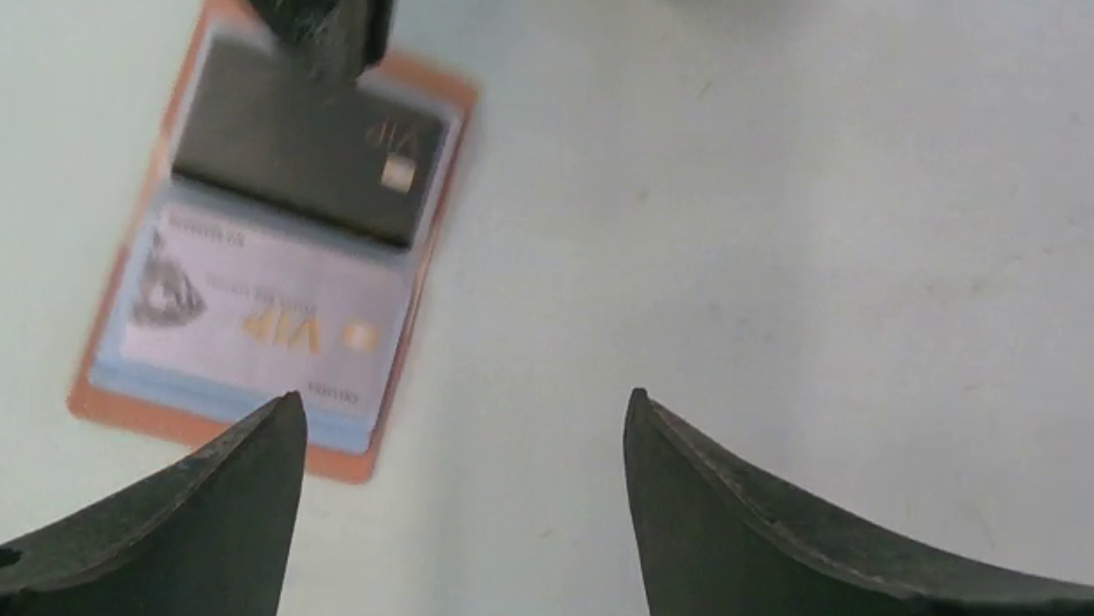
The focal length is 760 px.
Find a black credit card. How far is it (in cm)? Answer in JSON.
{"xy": [322, 150], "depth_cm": 26.9}
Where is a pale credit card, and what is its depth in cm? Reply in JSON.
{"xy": [263, 315], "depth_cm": 26.0}
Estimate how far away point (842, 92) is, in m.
0.350
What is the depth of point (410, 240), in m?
0.277
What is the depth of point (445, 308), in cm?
28.9
